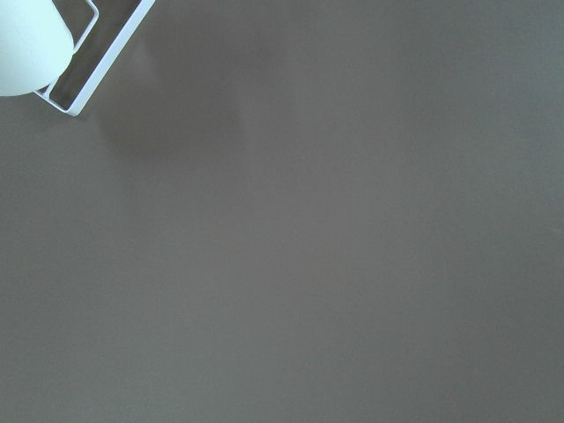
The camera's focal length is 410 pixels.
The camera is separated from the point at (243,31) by 14 in.
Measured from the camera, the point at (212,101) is 14 in away.
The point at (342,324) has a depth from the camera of 13 in.
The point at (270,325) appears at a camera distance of 14 in.
